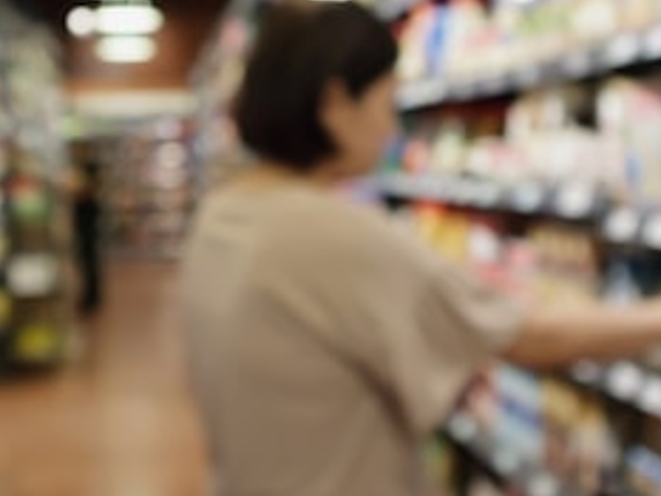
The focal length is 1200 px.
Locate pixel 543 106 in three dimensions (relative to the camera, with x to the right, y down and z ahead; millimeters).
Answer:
(586, -398, 3391)

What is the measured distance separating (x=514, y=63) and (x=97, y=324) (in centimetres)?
965

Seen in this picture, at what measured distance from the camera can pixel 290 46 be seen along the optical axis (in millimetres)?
1776

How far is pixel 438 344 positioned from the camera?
67.8 inches

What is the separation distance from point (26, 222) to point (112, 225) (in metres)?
13.2

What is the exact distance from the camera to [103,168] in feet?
71.4

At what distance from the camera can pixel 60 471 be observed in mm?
6548

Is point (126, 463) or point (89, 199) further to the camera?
point (89, 199)

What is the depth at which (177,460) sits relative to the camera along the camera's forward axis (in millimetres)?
6819

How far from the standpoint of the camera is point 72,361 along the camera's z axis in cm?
1011

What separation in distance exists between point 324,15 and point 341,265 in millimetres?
382

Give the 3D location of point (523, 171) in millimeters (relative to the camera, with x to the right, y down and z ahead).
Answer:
(543, -222, 3482)

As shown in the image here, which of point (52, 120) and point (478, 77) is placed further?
point (52, 120)

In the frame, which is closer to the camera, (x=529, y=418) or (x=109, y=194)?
(x=529, y=418)

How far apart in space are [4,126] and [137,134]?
12.1 m

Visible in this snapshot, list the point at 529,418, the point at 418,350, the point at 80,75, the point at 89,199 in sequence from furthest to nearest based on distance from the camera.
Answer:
the point at 80,75 > the point at 89,199 > the point at 529,418 > the point at 418,350

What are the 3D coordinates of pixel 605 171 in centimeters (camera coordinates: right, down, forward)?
(64, -19, 290)

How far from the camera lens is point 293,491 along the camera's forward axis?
5.82ft

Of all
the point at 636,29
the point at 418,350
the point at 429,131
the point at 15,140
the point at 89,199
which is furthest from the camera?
the point at 89,199

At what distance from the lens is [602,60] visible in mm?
2802

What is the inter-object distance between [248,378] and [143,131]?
20.5 m

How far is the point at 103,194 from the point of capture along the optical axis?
71.3 feet

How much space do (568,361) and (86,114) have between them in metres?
20.0
